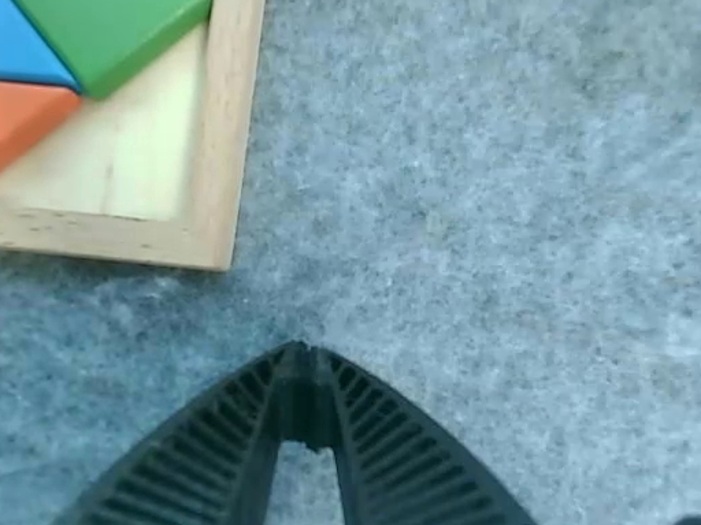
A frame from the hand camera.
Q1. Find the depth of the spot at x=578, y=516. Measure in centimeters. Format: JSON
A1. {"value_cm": 13.1}

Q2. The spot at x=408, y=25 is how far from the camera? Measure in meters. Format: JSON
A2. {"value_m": 0.144}

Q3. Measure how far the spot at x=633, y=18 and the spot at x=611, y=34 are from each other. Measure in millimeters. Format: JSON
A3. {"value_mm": 6}

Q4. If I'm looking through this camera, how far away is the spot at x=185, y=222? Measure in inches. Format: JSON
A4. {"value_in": 5.2}

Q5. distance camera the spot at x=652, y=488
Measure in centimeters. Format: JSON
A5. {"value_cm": 13.0}

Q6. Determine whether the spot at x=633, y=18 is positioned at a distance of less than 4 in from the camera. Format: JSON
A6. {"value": false}

